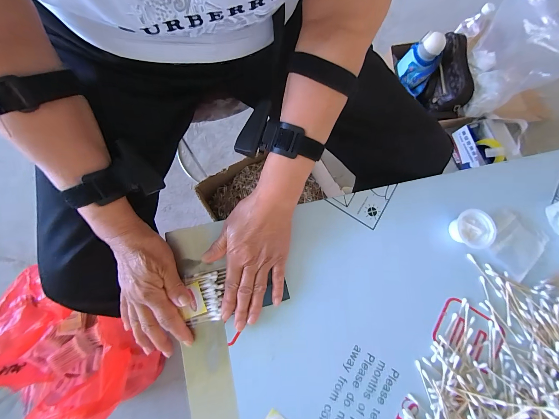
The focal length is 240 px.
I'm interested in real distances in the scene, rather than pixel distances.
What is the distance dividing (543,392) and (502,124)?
88.8 cm

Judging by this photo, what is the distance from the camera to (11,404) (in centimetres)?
67.7

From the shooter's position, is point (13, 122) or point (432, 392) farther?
point (432, 392)

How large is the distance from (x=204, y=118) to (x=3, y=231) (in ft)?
2.716

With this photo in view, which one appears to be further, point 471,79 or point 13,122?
point 471,79

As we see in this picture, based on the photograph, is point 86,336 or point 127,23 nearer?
point 127,23

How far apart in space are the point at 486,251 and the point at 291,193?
306 mm

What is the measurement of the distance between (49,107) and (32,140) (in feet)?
0.109

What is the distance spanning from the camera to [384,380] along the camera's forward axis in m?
0.313

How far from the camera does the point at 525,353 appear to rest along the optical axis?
324 mm

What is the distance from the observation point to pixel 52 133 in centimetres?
22.4

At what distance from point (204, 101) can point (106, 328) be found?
1.562 feet

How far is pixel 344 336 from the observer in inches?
12.75

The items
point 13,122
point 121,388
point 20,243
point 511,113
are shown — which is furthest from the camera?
point 511,113

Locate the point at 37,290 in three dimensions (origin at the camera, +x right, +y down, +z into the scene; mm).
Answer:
(-525, 176, 524)

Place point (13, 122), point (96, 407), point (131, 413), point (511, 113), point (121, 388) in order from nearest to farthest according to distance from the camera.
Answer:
point (13, 122), point (96, 407), point (121, 388), point (131, 413), point (511, 113)

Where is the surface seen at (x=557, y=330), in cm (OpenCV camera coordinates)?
(37.6, 16.4, 32.6)

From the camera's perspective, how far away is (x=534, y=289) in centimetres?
34.1

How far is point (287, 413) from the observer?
0.981 ft

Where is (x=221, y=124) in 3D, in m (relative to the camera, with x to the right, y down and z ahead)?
(-0.202, -0.295, 0.832)

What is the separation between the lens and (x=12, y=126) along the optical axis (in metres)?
0.207

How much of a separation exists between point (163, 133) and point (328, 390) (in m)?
0.427

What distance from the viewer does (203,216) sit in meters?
0.805
